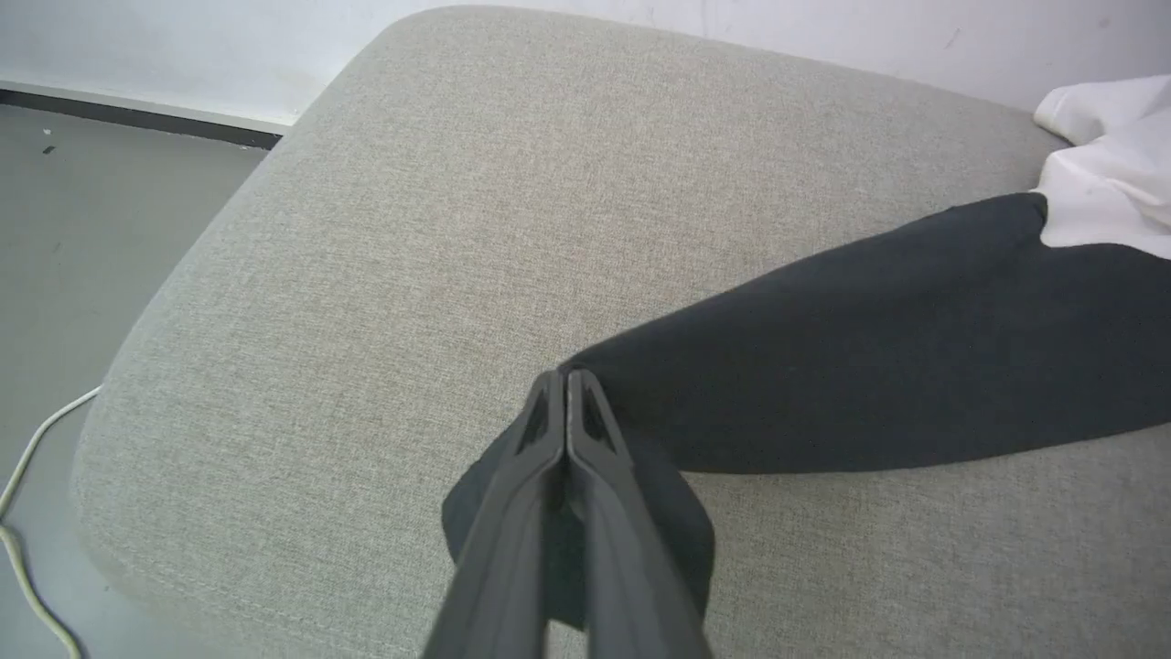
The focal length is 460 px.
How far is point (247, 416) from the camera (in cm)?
21.6
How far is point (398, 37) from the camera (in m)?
0.385
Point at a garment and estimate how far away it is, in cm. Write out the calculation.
Location: (945, 344)
Endpoints: (839, 247), (927, 465)
Span in pixels = sqrt((927 - 839)**2 + (465 - 247)**2) = 235 px
True span ~ 10.8 cm
Depth = focal length * true span / span in pixels = 460 * 10.8 / 235 = 21.1 cm
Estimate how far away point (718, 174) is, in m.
0.281
